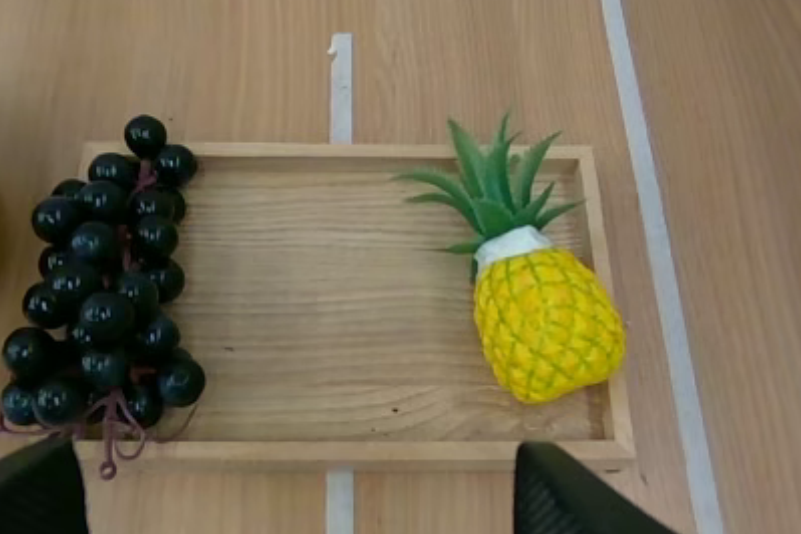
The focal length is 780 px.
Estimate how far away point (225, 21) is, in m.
0.459
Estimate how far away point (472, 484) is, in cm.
35.2
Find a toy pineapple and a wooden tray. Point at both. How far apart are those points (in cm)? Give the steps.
Toy pineapple: at (553, 338), depth ≈ 31.5 cm
Wooden tray: at (326, 318), depth ≈ 37.5 cm
Difference across the image ≈ 9.7 cm
Depth difference = 37.5 - 31.5 = 6.0 cm
Total distance = √(difference across the image² + depth difference²) = √(9.7² + 6.0²) = 11.4 cm
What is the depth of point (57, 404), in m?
0.304
